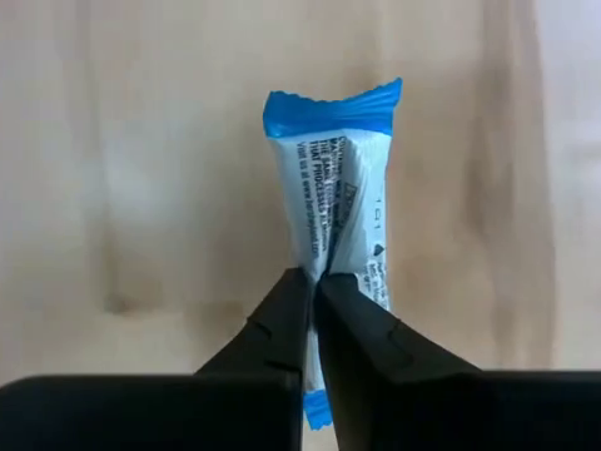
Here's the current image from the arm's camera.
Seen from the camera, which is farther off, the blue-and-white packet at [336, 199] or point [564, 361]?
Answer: Point [564, 361]
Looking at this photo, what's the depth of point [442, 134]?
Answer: Approx. 129 millimeters
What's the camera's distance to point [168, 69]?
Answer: Approx. 112 millimeters
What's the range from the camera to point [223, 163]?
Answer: Approx. 117 millimeters
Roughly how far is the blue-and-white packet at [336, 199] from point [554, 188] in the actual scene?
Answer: Approx. 87 millimeters
